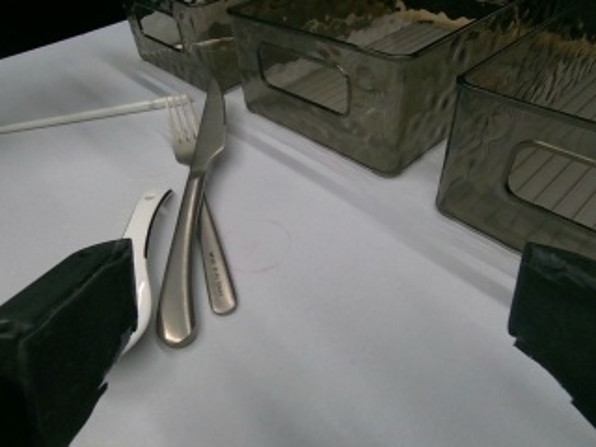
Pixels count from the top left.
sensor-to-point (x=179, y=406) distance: 6.3 in
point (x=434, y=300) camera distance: 7.4 in
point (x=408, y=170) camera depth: 10.1 in
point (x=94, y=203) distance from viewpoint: 10.2 in
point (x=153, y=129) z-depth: 12.7 in
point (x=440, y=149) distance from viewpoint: 10.6 in
